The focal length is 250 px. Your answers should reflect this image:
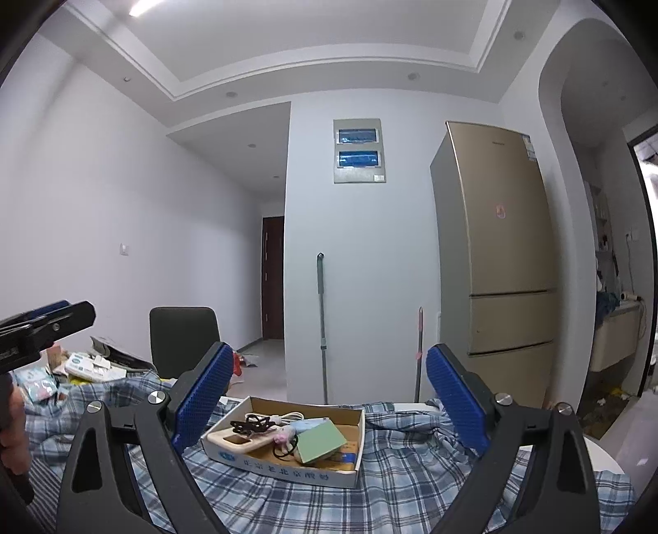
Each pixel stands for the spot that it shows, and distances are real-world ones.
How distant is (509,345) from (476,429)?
3.684ft

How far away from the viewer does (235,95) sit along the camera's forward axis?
152.6 centimetres

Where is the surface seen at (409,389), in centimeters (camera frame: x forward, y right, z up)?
(139.2, 50.4, -71.2)

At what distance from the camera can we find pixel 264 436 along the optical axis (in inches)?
13.54

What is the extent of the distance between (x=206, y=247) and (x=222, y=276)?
505mm

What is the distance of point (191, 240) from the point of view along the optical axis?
2.392 metres

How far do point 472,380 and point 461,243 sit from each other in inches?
42.79

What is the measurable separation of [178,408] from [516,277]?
119.4 cm

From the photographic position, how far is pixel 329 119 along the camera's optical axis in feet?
5.091

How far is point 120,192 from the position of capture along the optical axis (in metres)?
1.369

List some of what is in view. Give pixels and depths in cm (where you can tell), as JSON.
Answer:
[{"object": "white cable", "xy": [284, 418]}, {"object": "blue plaid cloth", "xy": [391, 472], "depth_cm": 27.9}, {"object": "shallow cardboard box", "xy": [287, 462]}, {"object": "cream phone case", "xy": [236, 440], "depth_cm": 31.3}]

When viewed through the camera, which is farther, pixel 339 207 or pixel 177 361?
pixel 339 207

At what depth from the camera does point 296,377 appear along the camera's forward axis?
1.491 meters

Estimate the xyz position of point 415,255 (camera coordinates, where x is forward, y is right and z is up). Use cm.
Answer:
(144.2, 51.9, 11.4)

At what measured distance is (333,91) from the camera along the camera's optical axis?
5.112 ft

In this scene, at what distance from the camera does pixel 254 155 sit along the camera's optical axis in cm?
255.5

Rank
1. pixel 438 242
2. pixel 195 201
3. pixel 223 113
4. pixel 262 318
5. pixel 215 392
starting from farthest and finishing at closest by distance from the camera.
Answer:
pixel 262 318 → pixel 195 201 → pixel 223 113 → pixel 438 242 → pixel 215 392

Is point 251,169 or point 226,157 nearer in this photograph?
point 226,157
